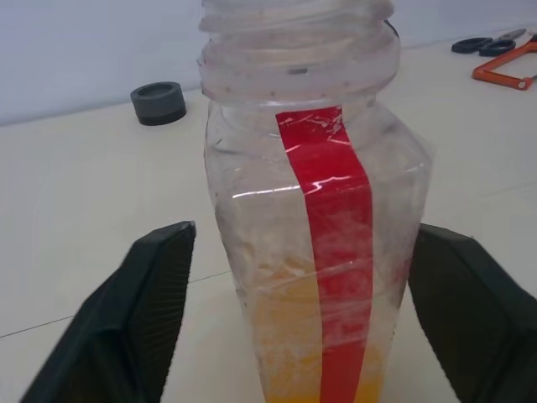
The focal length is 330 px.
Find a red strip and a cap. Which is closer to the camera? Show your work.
Red strip: pixel (346, 268), depth ≈ 6.9 cm
Cap: pixel (157, 101), depth ≈ 39.4 cm
Depths: 6.9 < 39.4
Closer to the camera: red strip
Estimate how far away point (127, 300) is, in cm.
6.2
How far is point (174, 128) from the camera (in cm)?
39.4
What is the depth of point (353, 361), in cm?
8.5
